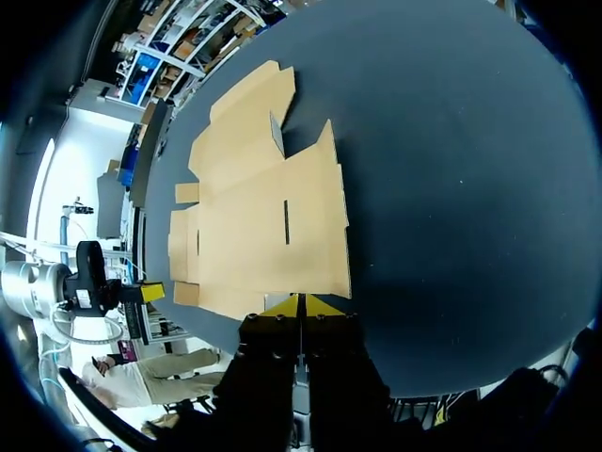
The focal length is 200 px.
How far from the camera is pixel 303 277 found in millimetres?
177

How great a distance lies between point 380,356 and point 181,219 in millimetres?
386

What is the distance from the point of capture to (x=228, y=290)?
0.240 m

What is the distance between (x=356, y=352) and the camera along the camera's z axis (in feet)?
0.203

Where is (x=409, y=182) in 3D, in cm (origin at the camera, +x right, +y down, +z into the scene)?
(8.2, -3.4, 13.4)

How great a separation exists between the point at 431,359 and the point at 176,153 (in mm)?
668

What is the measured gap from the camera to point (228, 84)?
347 millimetres

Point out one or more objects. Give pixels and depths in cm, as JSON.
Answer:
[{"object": "cardboard", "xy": [264, 227], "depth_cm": 21.3}]

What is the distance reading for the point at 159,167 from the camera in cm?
58.7

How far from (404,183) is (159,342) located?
1576 mm

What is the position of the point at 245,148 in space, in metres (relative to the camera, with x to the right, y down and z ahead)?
(-0.082, -0.109, 0.255)

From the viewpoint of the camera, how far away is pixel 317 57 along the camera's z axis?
203mm

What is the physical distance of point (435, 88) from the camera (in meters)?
0.119

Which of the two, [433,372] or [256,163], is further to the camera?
[256,163]

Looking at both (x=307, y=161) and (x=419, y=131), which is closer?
(x=419, y=131)

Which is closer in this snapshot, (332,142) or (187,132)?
(332,142)

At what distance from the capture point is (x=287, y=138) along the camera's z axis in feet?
0.692

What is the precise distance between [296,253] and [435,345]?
147 mm
